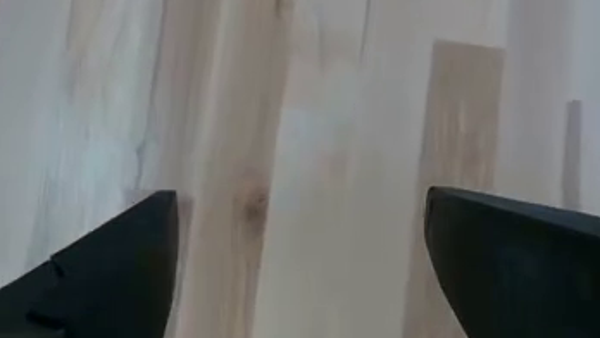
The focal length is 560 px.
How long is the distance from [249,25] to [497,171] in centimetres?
17.6

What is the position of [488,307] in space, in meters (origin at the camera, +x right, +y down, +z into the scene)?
(0.028, 0.021, 0.088)

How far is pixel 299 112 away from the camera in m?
0.334

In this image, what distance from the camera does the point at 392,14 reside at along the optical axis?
34.4 cm

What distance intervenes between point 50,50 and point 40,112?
3.7 centimetres

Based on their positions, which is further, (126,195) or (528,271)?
(126,195)

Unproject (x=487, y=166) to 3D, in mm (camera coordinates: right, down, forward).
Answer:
(113, -2, 353)

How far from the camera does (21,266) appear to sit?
308 millimetres

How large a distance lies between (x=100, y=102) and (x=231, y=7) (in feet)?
0.315

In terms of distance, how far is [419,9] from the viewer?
1.138ft

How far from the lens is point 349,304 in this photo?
338mm

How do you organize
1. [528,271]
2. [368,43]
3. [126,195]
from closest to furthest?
[528,271] < [126,195] < [368,43]

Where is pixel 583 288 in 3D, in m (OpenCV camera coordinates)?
(0.033, 0.014, 0.070)

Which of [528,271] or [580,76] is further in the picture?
[580,76]

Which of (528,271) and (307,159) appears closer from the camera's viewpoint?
(528,271)

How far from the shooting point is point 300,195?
1.096 feet

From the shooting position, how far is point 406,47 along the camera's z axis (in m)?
0.345

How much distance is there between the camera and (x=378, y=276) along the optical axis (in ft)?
1.120

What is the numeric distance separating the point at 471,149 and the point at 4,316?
323 millimetres

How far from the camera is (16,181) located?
30.7 cm

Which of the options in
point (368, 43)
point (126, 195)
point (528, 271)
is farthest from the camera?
point (368, 43)

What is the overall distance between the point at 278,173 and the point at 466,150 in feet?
0.381

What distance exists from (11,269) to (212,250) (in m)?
0.114
